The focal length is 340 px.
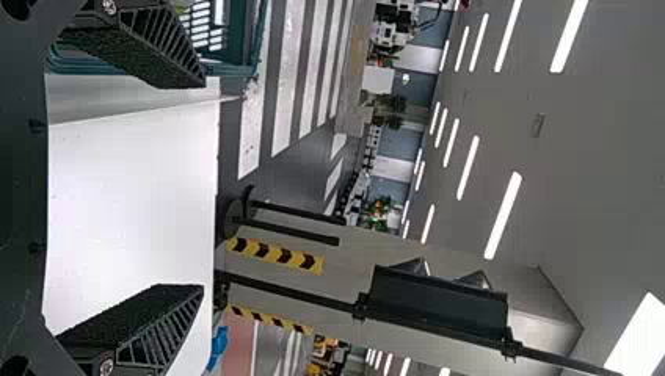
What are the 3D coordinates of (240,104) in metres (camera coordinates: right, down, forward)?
(-0.673, -0.604, 2.488)

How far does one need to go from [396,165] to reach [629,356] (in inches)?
583.28

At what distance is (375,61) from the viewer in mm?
8916

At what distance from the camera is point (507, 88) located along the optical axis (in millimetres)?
5143

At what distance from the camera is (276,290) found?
1.847 m

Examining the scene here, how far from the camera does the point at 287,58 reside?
325.9 cm

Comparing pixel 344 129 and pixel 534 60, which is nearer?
pixel 534 60

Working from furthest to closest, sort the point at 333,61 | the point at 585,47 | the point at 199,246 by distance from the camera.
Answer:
the point at 333,61
the point at 585,47
the point at 199,246

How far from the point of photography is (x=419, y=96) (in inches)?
602.24

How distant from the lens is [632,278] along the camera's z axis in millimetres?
2031

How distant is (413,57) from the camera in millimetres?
14930

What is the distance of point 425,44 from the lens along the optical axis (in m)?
14.617

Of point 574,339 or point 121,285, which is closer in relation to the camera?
point 121,285

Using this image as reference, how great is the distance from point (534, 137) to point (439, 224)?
4196mm

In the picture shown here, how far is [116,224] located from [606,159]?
122.37 inches

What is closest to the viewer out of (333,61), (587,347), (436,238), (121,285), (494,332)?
(121,285)

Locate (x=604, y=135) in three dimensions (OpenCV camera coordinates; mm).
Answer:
(2095, -393, 2595)

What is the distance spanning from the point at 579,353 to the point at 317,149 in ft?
13.714

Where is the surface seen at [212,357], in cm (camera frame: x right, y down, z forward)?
(-98.2, 140.7, 276.2)

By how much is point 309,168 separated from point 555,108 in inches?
127.28

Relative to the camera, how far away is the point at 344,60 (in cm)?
614.7

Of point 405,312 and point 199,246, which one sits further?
point 405,312

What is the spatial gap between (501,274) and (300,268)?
170.9 centimetres
